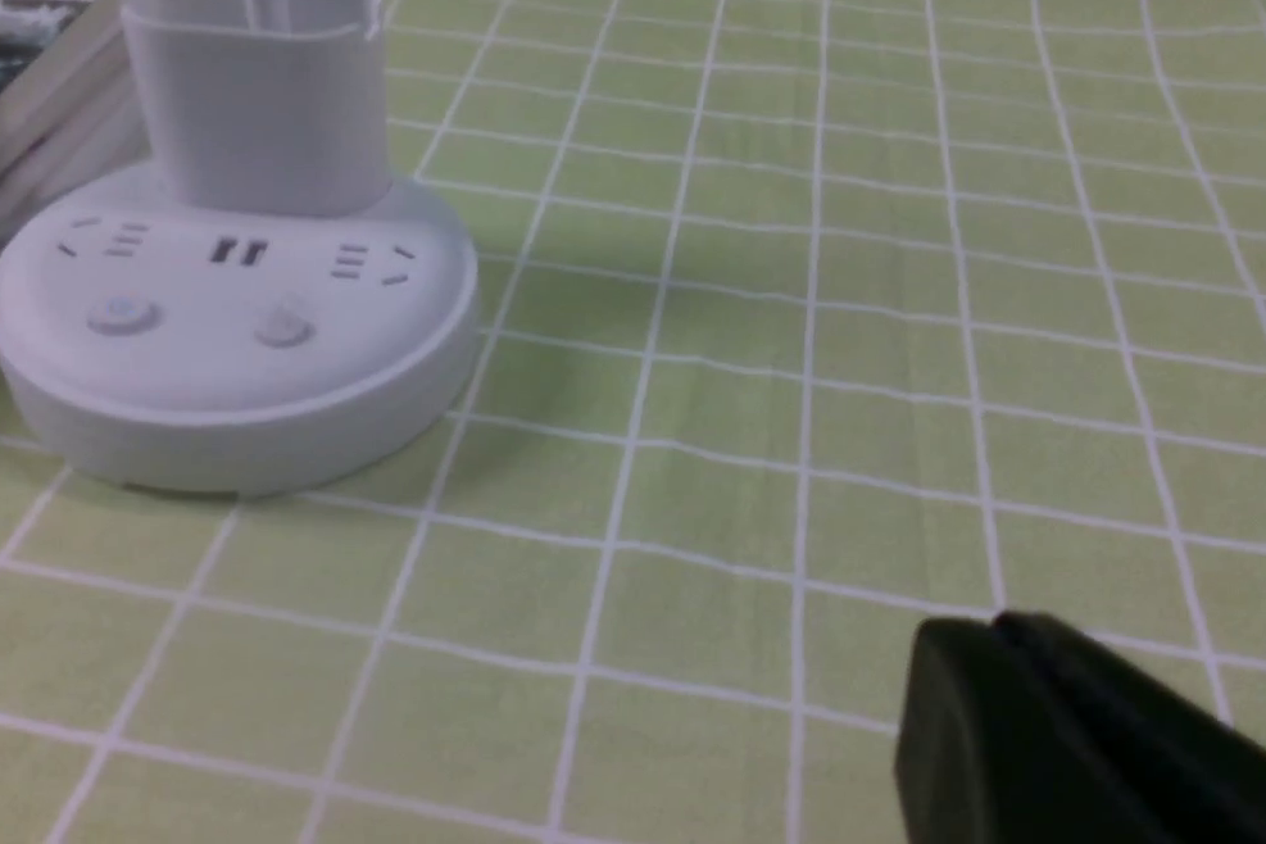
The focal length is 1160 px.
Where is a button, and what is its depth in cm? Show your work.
Location: (126, 316)
Edges: (89, 315), (159, 315)
Apparent size = 159 - 89 = 70 px
Actual size ≈ 1.8 cm
Depth = focal length * actual size / apparent size = 1160 * 1.8 / 70 = 29.8 cm
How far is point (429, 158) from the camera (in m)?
0.431
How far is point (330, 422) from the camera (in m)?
0.292
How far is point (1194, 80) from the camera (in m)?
0.498
